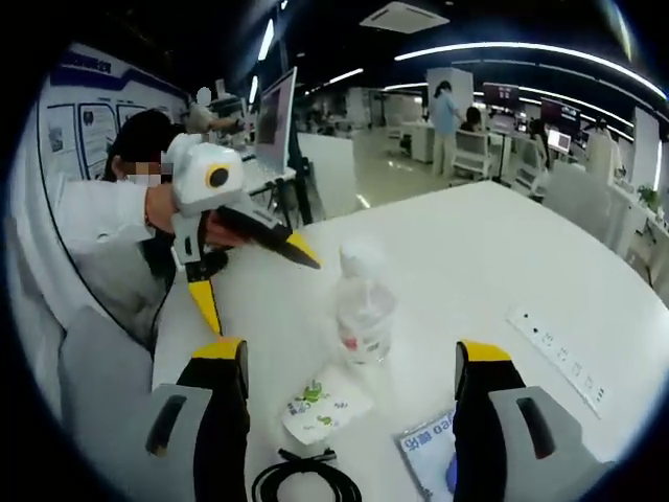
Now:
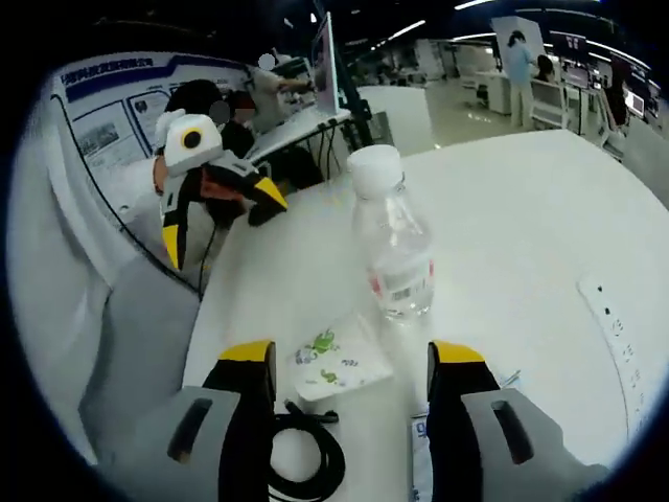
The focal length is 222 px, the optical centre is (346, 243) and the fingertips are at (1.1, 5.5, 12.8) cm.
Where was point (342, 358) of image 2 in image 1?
[333, 402]
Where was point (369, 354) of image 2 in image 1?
[356, 395]
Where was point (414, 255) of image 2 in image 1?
[386, 318]
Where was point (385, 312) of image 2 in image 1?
[349, 362]
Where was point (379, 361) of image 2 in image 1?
[364, 399]
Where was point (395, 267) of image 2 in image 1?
[370, 327]
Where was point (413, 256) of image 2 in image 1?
[385, 319]
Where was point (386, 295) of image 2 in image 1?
[362, 349]
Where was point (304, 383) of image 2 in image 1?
[302, 429]
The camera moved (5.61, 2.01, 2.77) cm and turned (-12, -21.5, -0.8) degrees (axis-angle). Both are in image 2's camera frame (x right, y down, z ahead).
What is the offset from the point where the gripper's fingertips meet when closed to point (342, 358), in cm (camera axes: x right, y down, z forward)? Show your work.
In image 1: (333, 402)
Lens distortion: noticeable, but triangulation still works here
Corrected for the turn = (333, 402) rotated by (12, 21.5, 0.8) degrees = (414, 345)
Parallax in x = 414 - 342 = 72 px
Pixels from centre = 414 - 346 = 68 px
Depth = (focal length · move right - pixels from centre · move ahead) / parallax = (222 · 5.61 - 68 · 2.77) / 72 = (1245.42 - 188.36) / 72 = 1057.06 / 72 = 14.7 cm
Right of the camera ≈ -0.3 cm
Down from the camera ≈ 8.4 cm
Offset = (right, down, depth) - fingertips = (-0.3, 8.4, 14.7) - (1.1, 5.5, 12.8) = (-1.4, 2.9, 1.9) cm
Is that point where the fingertips would close? no
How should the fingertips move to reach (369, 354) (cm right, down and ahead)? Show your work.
In image 1: (356, 395)
Lens distortion: noticeable, but triangulation still works here
Corrected for the turn = (356, 395) rotated by (12, 21.5, 0.8) degrees = (437, 344)
Parallax in x = 437 - 369 = 68 px
Pixels from centre = 437 - 346 = 91 px
Depth = (focal length · move right - pixels from centre · move ahead) / parallax = (222 · 5.61 - 91 · 2.77) / 68 = (1245.42 - 252.07) / 68 = 993.35 / 68 = 14.6 cm
Right of the camera ≈ 1.6 cm
Down from the camera ≈ 7.9 cm
Offset = (right, down, depth) - fingertips = (1.6, 7.9, 14.6) - (1.1, 5.5, 12.8) = (0.5, 2.4, 1.8) cm
Is that point where the fingertips would close? no
